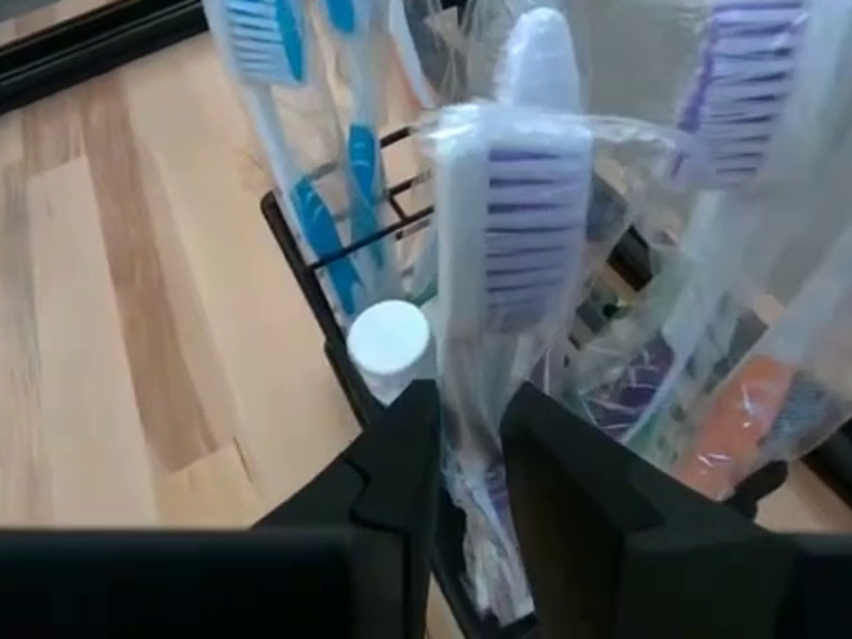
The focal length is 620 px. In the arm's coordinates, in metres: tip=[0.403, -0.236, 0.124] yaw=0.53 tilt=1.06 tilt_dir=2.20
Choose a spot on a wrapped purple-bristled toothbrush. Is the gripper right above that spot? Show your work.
Wrapped purple-bristled toothbrush: at (511, 222)
Going straight down, the gripper lands at: (472, 403)
Gap right in the picture: about 0.010 m
Gap up in the picture: about 0.003 m
Picture right, in the arm's axes = (cos(yaw), sin(yaw)) = (cos(0.53), sin(0.53)) = (0.863, 0.506)
Picture up, in the arm's axes = (-sin(yaw), cos(yaw)) = (-0.506, 0.863)
Move = gap right * picture right + gap up * picture up = 0.010 * (0.863, 0.506) + 0.003 * (-0.506, 0.863) = (0.007, 0.008) m
New position = tip + move = (0.403, -0.236) + (0.007, 0.008) = (0.410, -0.228) m
Length of the move = sqrt(0.007^2 + 0.008^2) = 0.011 m
Lined up (within 0.02 m)? 0.011 < 0.02, so yes
